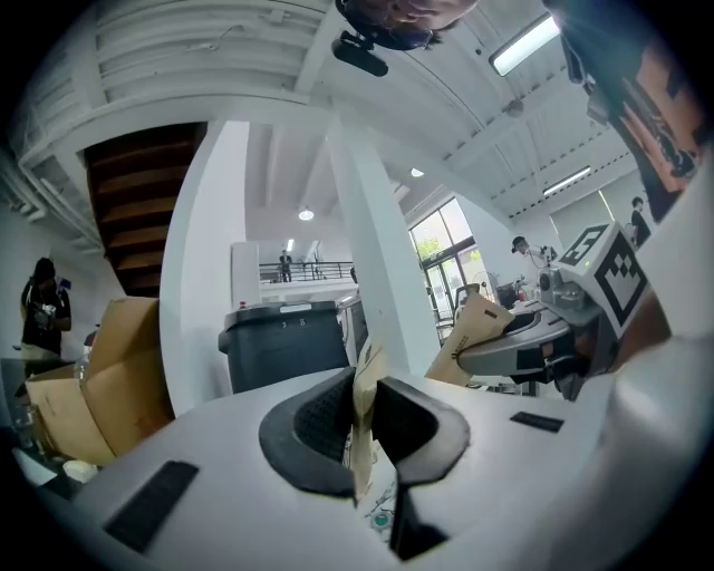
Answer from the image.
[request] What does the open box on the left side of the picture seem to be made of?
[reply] It seems to be made of brown cardboard.
[request] Who's farther from the camera here, the spot at [365, 392] or the spot at pixel [222, 282]? Use a full sentence.
[reply] Of the spot at [365, 392] and the spot at pixel [222, 282], the more remote from the camera is the spot at pixel [222, 282].
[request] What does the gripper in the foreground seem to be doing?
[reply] Holding a thin, tan packet
[request] Compute the depth of the spot at pixel [238, 243] in camera coordinates. Use a full sentence.
[reply] The estimated depth of the spot at pixel [238, 243] from the camera is 60.5 in.
[request] How far does the camera sit from the spot at pixel [377, 315]? Use a full sentence.
[reply] The z-distance from the camera to the spot at pixel [377, 315] is 29.3 in.
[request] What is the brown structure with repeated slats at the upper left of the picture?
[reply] A staircase seen from below
